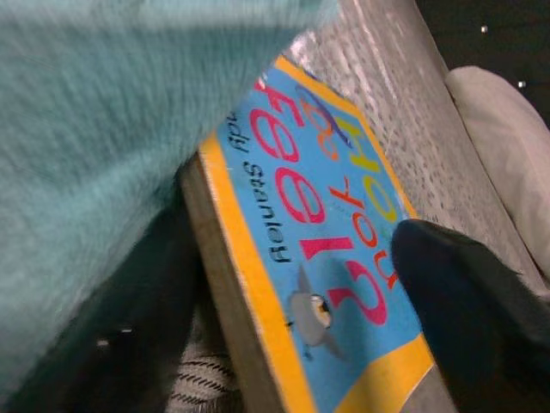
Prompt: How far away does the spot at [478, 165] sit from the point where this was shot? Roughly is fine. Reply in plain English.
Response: The spot at [478, 165] lies at roughly 61 centimetres from the camera.

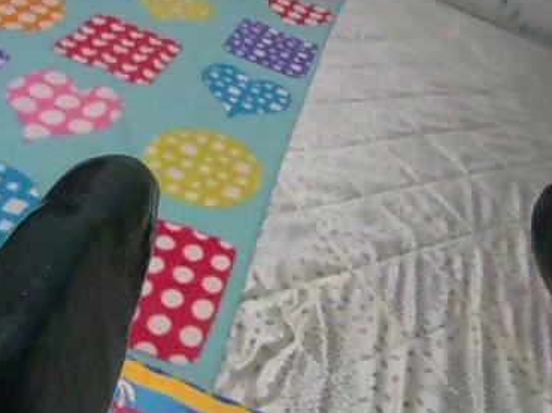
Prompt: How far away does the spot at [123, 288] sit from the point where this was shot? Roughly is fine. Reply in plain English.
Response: The spot at [123, 288] lies at roughly 9 centimetres from the camera.

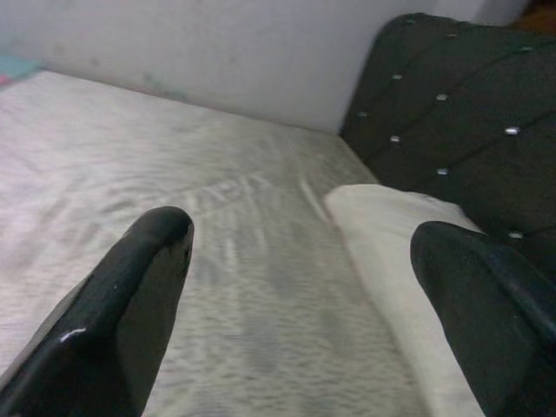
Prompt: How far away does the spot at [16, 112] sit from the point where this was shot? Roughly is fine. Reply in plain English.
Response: The spot at [16, 112] lies at roughly 92 centimetres from the camera.

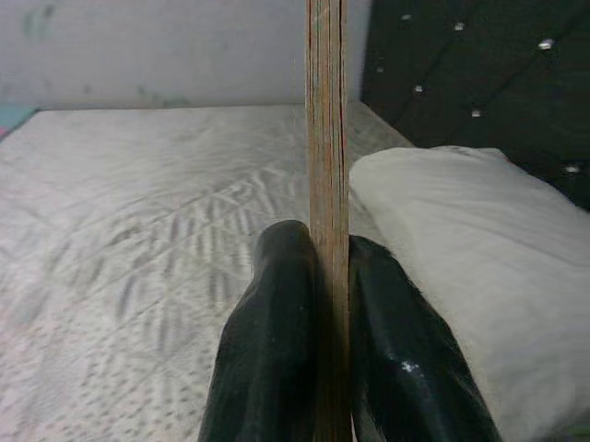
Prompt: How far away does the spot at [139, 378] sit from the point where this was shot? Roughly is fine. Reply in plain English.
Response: The spot at [139, 378] lies at roughly 48 centimetres from the camera.

